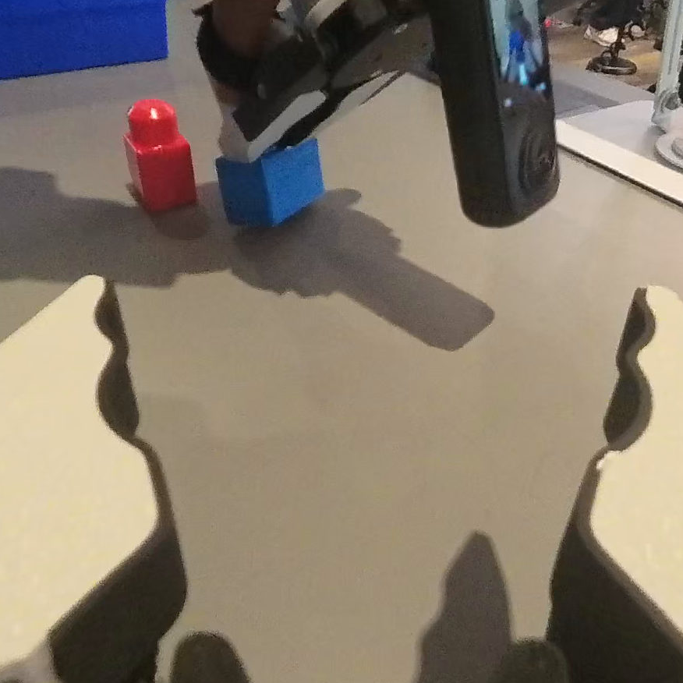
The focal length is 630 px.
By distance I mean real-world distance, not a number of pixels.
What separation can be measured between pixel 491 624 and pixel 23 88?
1.807 feet

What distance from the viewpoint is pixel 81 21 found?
54.7 cm

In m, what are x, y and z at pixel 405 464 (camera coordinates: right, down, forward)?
(0.025, 0.046, 0.240)

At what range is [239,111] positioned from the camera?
0.279 meters

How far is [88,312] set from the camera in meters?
0.110

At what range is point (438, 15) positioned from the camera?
210 mm

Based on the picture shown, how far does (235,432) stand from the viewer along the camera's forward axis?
0.821ft

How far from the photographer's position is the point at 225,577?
0.671 feet

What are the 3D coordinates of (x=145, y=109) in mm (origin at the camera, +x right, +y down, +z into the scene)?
(-108, -131, 353)

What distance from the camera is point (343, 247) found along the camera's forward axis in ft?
1.171

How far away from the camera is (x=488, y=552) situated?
0.696 feet

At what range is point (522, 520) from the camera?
0.221 m

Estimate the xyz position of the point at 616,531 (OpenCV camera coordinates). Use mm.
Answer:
(32, 21, 71)
